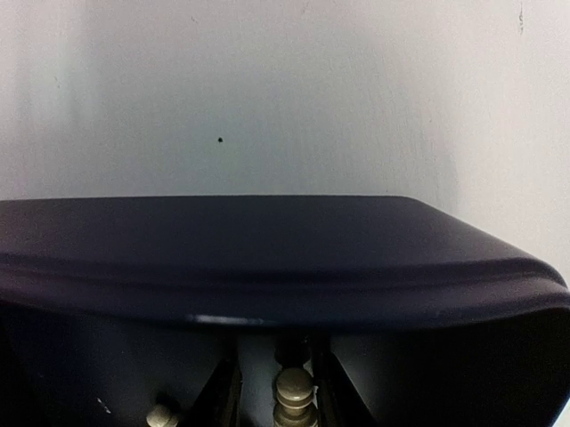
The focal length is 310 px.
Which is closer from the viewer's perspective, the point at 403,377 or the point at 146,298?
the point at 146,298

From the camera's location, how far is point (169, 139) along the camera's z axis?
0.266 feet

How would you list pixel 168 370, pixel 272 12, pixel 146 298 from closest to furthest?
pixel 146 298
pixel 272 12
pixel 168 370

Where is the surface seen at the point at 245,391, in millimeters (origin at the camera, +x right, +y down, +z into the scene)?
(-12, 65, 98)

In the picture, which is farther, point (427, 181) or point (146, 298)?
point (427, 181)

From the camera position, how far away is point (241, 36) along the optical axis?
7.5 cm

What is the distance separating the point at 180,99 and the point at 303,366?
89 mm

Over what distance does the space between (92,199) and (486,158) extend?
0.12 meters

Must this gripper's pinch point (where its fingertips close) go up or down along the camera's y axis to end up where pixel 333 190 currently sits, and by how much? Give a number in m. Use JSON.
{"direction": "up", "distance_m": 0.058}

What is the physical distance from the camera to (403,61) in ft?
0.25

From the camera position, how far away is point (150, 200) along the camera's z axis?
78 millimetres

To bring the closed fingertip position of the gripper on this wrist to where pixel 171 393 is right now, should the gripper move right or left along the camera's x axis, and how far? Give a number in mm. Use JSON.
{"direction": "left", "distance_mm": 40}

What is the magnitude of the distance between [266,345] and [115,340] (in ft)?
0.18

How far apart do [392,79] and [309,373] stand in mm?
92

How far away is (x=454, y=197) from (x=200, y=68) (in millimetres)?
84

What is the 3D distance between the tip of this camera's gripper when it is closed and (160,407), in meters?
0.05

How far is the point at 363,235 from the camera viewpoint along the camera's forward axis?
0.185 feet

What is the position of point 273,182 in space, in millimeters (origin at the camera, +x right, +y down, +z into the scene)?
(-1, -8, 83)

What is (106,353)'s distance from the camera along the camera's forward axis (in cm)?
9.3

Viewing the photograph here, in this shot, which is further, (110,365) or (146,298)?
(110,365)

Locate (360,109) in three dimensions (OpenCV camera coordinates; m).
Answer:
(0.022, -0.029, 0.079)

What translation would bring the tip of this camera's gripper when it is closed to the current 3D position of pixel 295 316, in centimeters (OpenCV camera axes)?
(0.3, -3.9, -5.6)

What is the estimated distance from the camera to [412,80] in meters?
0.08

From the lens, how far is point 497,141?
0.08m

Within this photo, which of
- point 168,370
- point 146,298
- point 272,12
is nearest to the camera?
point 146,298

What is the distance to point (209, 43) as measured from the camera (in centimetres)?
7.5

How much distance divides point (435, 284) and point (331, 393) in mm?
48
